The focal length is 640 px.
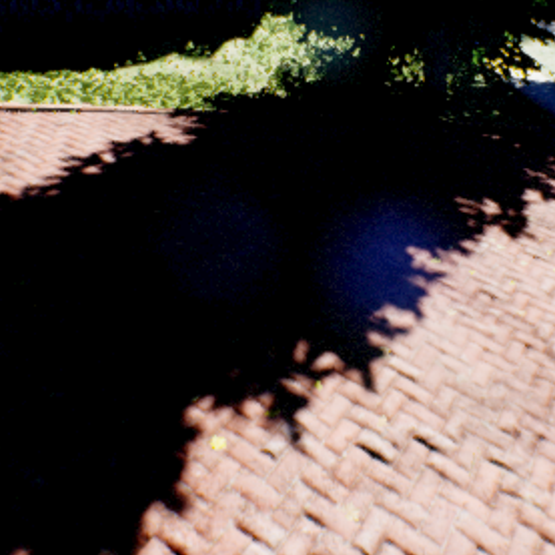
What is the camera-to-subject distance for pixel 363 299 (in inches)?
250

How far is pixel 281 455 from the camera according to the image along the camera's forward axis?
4.77m

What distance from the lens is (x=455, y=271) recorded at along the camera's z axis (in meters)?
6.91

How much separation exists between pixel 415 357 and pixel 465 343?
556mm

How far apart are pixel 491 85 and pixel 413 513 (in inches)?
456

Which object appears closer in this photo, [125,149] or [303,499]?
[303,499]

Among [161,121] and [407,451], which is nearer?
[407,451]

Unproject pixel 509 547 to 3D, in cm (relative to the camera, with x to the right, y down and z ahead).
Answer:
(147, 161, 428)

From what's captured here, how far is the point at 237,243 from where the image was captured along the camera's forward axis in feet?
23.1

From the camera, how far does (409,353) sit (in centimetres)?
574

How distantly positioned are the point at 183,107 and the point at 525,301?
663 centimetres

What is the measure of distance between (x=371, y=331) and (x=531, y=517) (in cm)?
201

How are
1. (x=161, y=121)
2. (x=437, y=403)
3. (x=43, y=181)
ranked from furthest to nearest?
(x=161, y=121), (x=43, y=181), (x=437, y=403)

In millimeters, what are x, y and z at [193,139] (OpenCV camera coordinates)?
(-1209, -2075, 9413)

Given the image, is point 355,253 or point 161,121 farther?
point 161,121

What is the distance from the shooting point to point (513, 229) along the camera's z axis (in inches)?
309

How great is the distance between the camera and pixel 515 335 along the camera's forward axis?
6.05 metres

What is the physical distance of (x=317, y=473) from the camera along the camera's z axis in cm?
466

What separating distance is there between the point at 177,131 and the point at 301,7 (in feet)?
10.8

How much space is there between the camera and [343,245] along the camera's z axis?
7186 millimetres

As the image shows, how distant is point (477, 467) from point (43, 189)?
222 inches

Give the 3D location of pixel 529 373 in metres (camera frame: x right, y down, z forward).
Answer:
(2.20, 0.79, 5.62)

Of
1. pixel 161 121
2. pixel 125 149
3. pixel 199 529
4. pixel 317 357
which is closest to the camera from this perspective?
pixel 199 529
